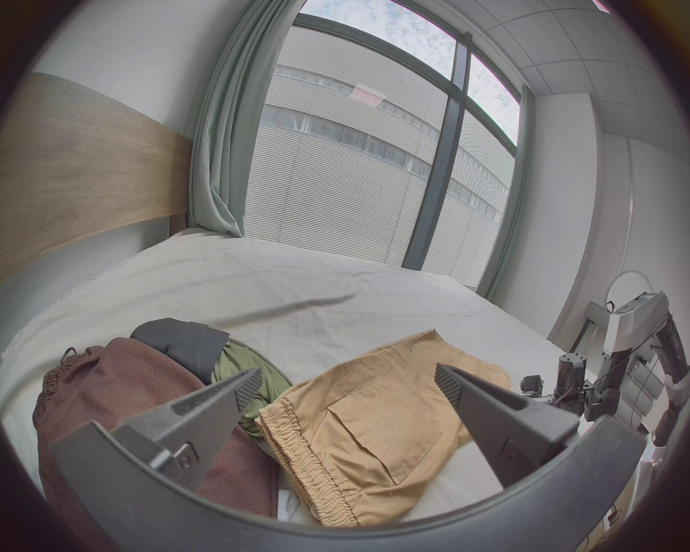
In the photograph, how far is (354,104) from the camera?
3.054 feet

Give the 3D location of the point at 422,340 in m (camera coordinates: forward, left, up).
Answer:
(0.434, -0.194, -0.160)

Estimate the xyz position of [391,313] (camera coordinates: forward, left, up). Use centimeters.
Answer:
(56.1, -14.5, -11.3)

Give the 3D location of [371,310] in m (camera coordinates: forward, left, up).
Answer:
(0.542, -0.077, -0.100)

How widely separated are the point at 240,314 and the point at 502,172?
2.406 m

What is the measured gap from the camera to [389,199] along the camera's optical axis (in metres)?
1.241

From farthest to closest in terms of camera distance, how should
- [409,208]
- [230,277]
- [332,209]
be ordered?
[409,208], [332,209], [230,277]

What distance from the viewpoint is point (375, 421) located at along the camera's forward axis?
0.188 m

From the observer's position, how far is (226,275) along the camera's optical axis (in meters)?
0.483

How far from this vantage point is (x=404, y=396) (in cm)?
24.4

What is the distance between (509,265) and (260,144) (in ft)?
7.680

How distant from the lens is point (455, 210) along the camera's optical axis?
54.04 inches

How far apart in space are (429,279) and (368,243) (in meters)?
0.495

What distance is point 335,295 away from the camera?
1.865ft

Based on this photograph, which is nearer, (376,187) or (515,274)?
(376,187)

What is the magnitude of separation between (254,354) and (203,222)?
0.907 m

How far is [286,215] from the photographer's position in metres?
1.041

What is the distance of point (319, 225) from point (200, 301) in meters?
0.890

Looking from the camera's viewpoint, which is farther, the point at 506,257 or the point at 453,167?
the point at 506,257

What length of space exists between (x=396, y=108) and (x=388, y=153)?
37.2 cm

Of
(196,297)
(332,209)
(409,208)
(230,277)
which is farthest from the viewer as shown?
(409,208)

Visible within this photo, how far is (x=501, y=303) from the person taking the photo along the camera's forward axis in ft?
5.148

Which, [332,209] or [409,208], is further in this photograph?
[409,208]
